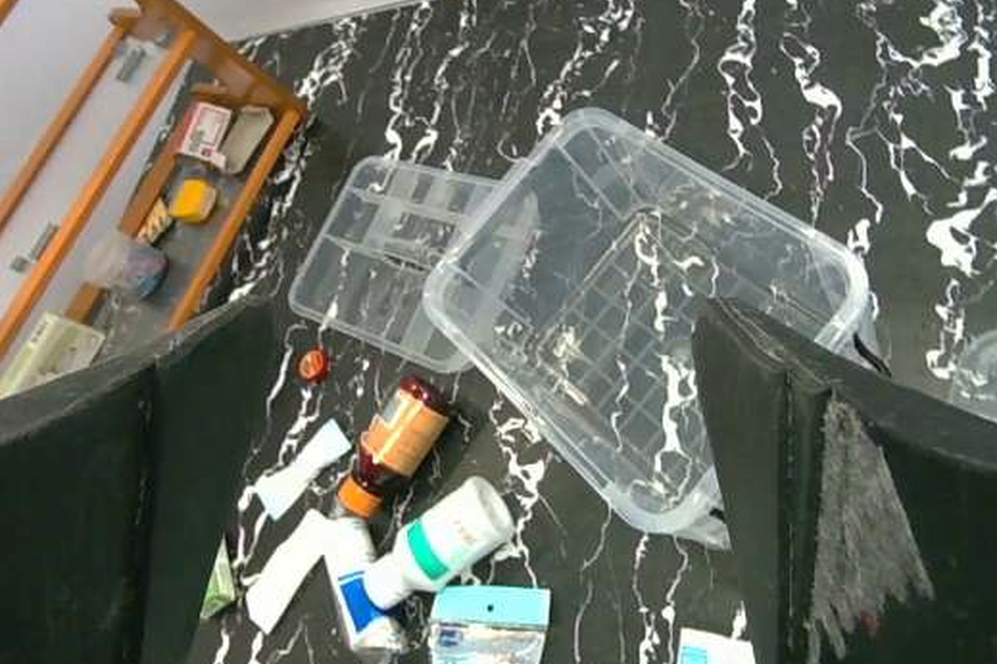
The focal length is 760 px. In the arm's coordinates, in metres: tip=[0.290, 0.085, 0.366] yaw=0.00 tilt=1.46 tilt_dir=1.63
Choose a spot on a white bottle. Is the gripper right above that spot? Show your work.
White bottle: at (469, 522)
Where the gripper would land: (805, 549)
Error right in the picture ≈ -0.190 m
Error up in the picture ≈ 0.027 m
Picture right, in the arm's axes = (cos(yaw), sin(yaw)) = (cos(0.00), sin(0.00)) = (1.000, 0.000)
Picture up, in the arm's axes = (-sin(yaw), cos(yaw)) = (0.000, 1.000)
Move = error right × picture right + error up × picture up = -0.190 × (1.000, 0.000) + 0.027 × (0.000, 1.000) = (-0.190, 0.027) m
Target = tip + move = (0.290, 0.085) + (-0.190, 0.027) = (0.100, 0.112) m
Length of the move = √((-0.190)² + 0.027²) = 0.192 m
Lined up (within 0.02 m)? 0.192 ≥ 0.02, so no
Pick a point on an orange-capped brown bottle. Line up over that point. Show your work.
Orange-capped brown bottle: at (413, 419)
Where the gripper would land: (805, 549)
Error right in the picture ≈ -0.237 m
Error up in the picture ≈ 0.100 m
Picture right, in the arm's axes = (cos(yaw), sin(yaw)) = (cos(0.00), sin(0.00)) = (1.000, 0.000)
Picture up, in the arm's axes = (-sin(yaw), cos(yaw)) = (0.000, 1.000)
Move = error right × picture right + error up × picture up = -0.237 × (1.000, 0.000) + 0.100 × (0.000, 1.000) = (-0.237, 0.100) m
Target = tip + move = (0.290, 0.085) + (-0.237, 0.100) = (0.053, 0.185) m
Length of the move = √((-0.237)² + 0.100²) = 0.257 m
Lined up to begin with (within 0.02 m)? 0.257 ≥ 0.02, so no
